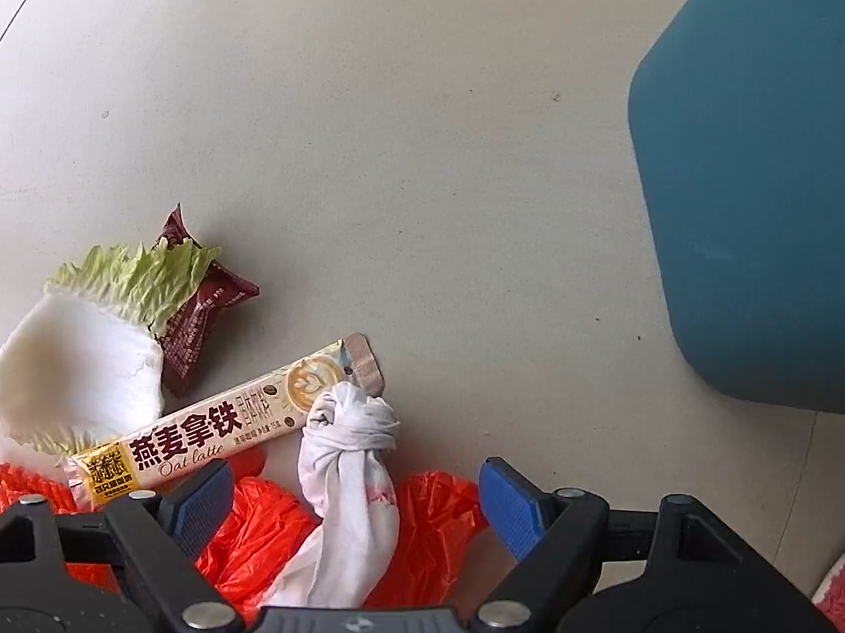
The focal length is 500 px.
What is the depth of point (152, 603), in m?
0.06
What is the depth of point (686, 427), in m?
0.23
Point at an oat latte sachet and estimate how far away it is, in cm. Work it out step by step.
Position in the image: (227, 429)
Edge pixels: (214, 396), (238, 450)
Size in pixels = sqrt((238 - 214)^2 + (450 - 396)^2) = 59 px
Actual size ≈ 2.6 cm
Depth = focal length * actual size / size in pixels = 500 * 2.6 / 59 = 22.0 cm
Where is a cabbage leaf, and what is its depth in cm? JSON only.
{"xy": [80, 362], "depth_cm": 20.5}
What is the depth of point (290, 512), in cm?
18.7
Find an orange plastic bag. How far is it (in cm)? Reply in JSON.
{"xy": [262, 531], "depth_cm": 18.0}
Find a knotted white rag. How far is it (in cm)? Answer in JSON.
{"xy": [353, 484], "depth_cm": 14.5}
